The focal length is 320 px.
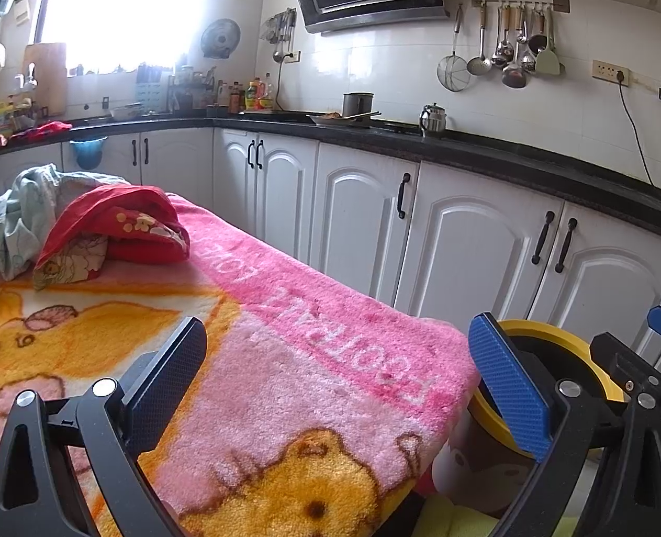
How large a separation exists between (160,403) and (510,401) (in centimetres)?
10.3

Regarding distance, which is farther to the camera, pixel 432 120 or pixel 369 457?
pixel 432 120

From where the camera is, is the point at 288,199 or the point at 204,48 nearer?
the point at 288,199

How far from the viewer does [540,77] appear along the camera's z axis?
0.870 m

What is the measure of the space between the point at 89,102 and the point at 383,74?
1.758 metres

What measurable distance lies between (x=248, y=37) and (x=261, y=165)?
4.503 feet

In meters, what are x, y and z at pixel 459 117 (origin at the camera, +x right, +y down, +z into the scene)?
(0.551, -0.630, 1.183)

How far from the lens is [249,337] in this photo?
0.337 meters

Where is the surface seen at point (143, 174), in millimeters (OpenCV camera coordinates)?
(-942, -446, 1367)

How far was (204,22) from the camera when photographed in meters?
1.616

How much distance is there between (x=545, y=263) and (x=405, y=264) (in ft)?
1.336

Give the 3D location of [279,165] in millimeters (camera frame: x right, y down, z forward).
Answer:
(-206, -410, 1229)

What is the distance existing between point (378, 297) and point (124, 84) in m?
1.940

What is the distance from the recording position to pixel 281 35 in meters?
1.753

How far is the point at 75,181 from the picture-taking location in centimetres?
43.0

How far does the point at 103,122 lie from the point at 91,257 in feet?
5.276

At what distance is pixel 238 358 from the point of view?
0.304 metres

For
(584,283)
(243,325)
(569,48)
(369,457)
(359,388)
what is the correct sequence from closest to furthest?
(369,457) < (359,388) < (243,325) < (584,283) < (569,48)

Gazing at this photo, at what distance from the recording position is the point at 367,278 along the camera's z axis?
3.461ft

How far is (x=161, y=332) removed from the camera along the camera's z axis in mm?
315

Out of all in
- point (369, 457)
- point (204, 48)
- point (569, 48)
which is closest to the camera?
point (369, 457)

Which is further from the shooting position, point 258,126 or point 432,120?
point 258,126

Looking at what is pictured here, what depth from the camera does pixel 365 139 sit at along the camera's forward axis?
34.57 inches
